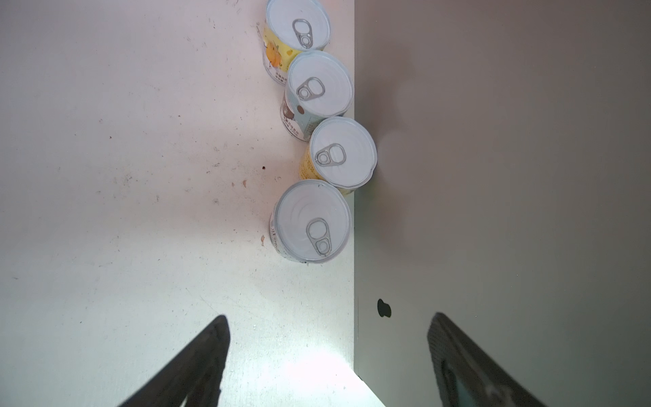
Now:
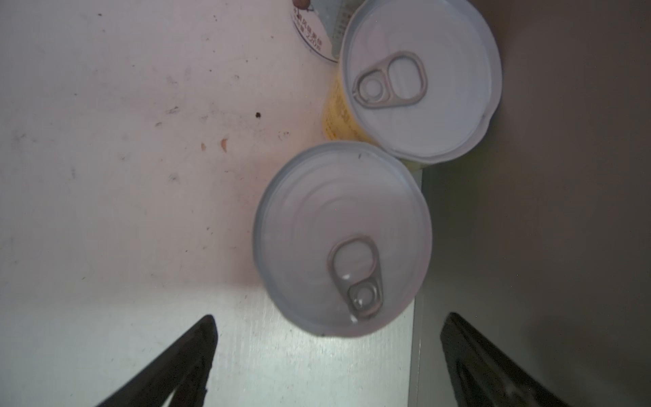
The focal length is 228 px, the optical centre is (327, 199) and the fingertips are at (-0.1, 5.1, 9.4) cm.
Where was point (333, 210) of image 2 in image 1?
[308, 208]
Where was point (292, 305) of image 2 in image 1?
[292, 249]
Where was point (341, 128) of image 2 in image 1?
[310, 174]
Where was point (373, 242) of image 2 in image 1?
[326, 222]
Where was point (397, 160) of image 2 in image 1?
[335, 187]
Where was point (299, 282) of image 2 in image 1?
[294, 239]
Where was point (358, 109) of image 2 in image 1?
[317, 166]
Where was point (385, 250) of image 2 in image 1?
[331, 226]
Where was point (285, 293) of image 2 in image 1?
[288, 244]
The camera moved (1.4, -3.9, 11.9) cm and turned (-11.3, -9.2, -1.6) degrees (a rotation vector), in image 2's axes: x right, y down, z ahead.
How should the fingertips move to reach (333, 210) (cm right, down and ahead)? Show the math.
Match in image 1: (308, 208)
Lens distortion: small
Without the rotation = (308, 208) rotated by (11.3, 9.2, 1.6) degrees = (345, 163)
Disparity in y = 163 − 210 = -47 px
Pixels from centre = 163 − 199 = -36 px
Depth = (focal length × move down − pixels from centre × move ahead) / disparity = (228 × (-3.9) − (-36) × 11.9) / (-47) = (-889.2 − (-428.4)) / (-47) = -460.8 / (-47) = 9.8 cm
Right of the camera = (x − centre x) × depth / focal length = (333 − 327) × 9.8 / 228 = 0.3 cm
Down from the camera = (y − centre y) × depth / focal length = (210 − 199) × 9.8 / 228 = 0.5 cm
From the fingertips = (right, down, depth) − fingertips = (0.3, 0.5, 9.8) − (-0.1, 5.1, 9.4) = (0.4, -4.6, 0.4) cm
If I closed now, would that point be between the fingertips? no
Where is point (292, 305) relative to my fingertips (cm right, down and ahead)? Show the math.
Match in image 1: (292, 249)
Lens distortion: small
Without the rotation = (292, 249) rotated by (11.3, 9.2, 1.6) degrees = (329, 202)
Disparity in y = 202 − 305 = -103 px
Pixels from centre = 202 − 199 = 3 px
Depth = (focal length × move down − pixels from centre × move ahead) / disparity = (228 × (-3.9) − 3 × 11.9) / (-103) = (-889.2 − 35.7) / (-103) = -924.9 / (-103) = 9.0 cm
Right of the camera ≈ -1.4 cm
Down from the camera ≈ 3.9 cm
From the fingertips = (right, down, depth) − fingertips = (-1.4, 3.9, 9.0) − (-0.1, 5.1, 9.4) = (-1.3, -1.2, -0.4) cm
If I closed now, would that point be between the fingertips? maybe
